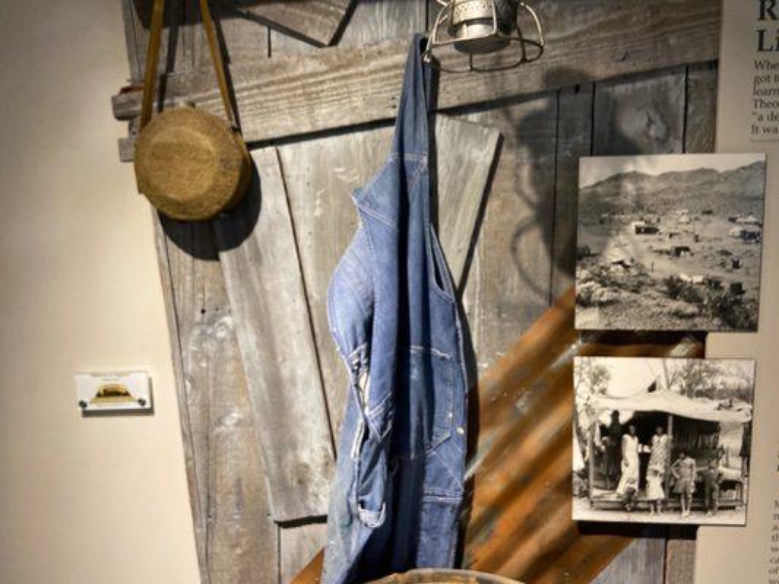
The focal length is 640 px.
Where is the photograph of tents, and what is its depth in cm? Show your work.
Pixel: (662, 440)
Endpoints: (573, 448), (750, 432)
Span in pixels = √((750 − 573)² + (448 − 432)²) = 178 px
True span ≈ 33.9 cm
Distance = focal length × true span / span in pixels = 640 × 33.9 / 178 = 121.9 cm
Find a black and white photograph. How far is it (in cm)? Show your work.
Pixel: (670, 243)
Endpoints: (576, 275), (762, 209)
Span in pixels = √((762 − 576)² + (275 − 209)²) = 197 px
True span ≈ 36.2 cm
Distance = focal length × true span / span in pixels = 640 × 36.2 / 197 = 117.6 cm
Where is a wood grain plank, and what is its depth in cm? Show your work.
Pixel: (276, 345)
Endpoints: (253, 152), (303, 517)
Span in pixels = √((303 − 253)² + (517 − 152)²) = 368 px
True span ≈ 71.7 cm
Distance = focal length × true span / span in pixels = 640 × 71.7 / 368 = 124.7 cm
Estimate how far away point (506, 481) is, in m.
1.269
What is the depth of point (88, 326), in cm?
132.8
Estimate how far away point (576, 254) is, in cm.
120.7
